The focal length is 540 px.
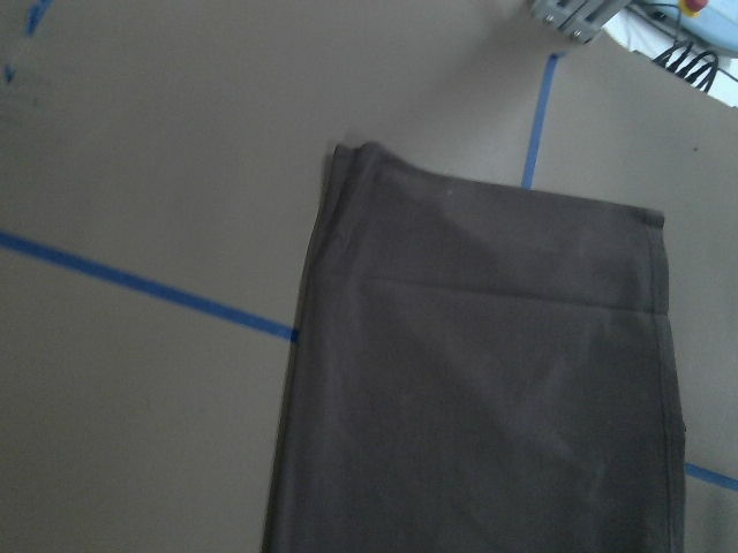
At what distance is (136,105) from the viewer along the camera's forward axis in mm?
379

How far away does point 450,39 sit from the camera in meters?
0.48

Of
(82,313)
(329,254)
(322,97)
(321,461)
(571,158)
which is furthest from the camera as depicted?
(571,158)

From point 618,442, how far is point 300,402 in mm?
272

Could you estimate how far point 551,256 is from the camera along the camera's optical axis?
46.7cm

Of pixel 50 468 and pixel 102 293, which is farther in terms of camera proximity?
pixel 102 293

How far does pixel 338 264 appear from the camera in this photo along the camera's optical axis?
0.40m

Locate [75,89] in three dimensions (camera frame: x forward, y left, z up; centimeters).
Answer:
(36.8, 20.2, 13.1)

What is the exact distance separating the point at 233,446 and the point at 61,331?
0.13 meters

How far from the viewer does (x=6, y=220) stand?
0.34m

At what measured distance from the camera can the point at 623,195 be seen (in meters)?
0.51

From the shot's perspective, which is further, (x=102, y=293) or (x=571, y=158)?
(x=571, y=158)

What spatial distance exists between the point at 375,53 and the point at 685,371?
398 millimetres

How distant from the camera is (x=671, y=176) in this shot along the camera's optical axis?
1.759 feet

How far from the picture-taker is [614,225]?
49.8 cm

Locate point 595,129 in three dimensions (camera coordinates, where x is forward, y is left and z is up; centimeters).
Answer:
(51.7, -21.8, 14.5)

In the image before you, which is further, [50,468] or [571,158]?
[571,158]

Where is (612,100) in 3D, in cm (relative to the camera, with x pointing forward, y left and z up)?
(53.3, -24.2, 17.8)

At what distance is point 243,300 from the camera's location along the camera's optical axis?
374mm

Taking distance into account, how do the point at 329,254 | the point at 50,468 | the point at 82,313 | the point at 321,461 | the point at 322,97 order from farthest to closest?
the point at 322,97 > the point at 329,254 > the point at 321,461 > the point at 82,313 > the point at 50,468

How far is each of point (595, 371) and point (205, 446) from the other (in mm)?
318

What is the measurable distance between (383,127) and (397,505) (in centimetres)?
29.1

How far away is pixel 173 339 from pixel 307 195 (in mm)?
142
